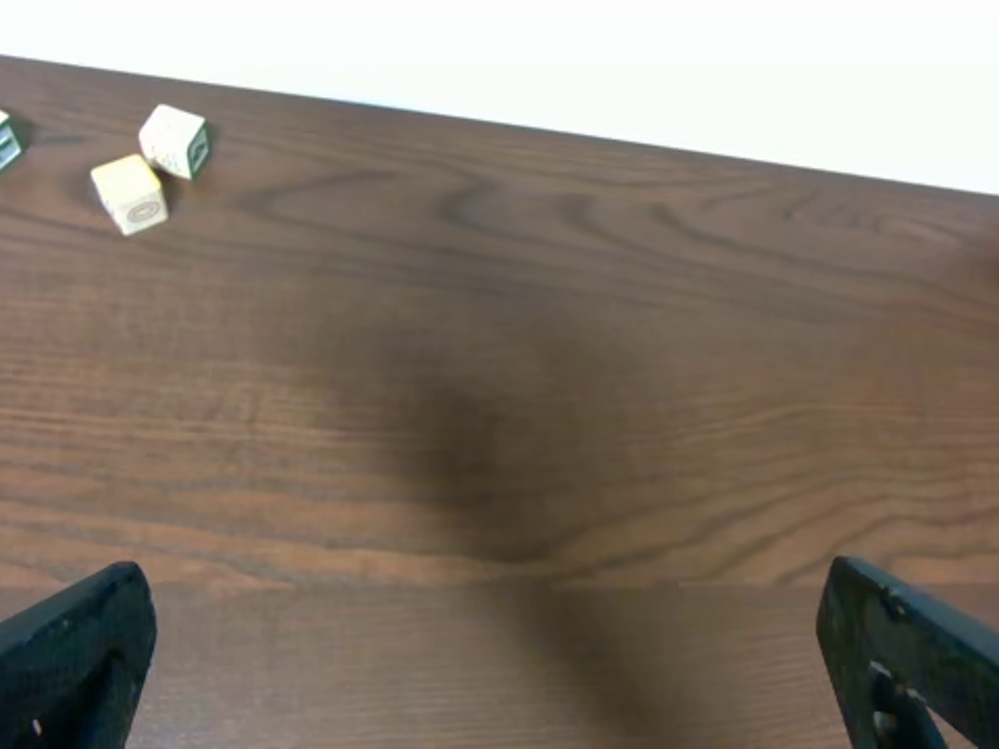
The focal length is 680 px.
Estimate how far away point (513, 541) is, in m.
0.39
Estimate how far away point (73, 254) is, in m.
0.41
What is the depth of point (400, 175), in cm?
49.1
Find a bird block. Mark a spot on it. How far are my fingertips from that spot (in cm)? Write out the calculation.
Where the fingertips would meet: pixel (471, 619), depth ≈ 9.5 cm
Bird block: pixel (125, 179), depth ≈ 40.8 cm
Ahead = object depth - fingertip depth = 40.8 - 9.5 = 31.3 cm
Right of the fingertips ≈ -21.0 cm
Down from the fingertips ≈ -15.1 cm
Distance = √(ahead² + right² + down²) = √(31.3² + (-21.0)² + (-15.1)²) = 40.6 cm
